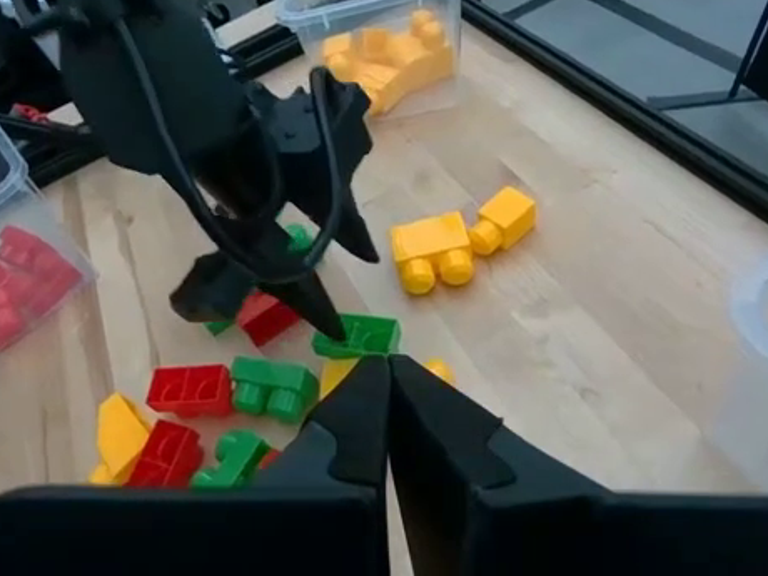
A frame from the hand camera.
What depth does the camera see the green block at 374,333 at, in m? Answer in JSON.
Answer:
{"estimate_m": 0.412}
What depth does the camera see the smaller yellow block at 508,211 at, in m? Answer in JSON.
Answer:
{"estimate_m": 0.449}
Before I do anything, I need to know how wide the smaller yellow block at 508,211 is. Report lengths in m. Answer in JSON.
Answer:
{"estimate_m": 0.041}
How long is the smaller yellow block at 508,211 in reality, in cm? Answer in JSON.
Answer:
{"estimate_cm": 6.3}
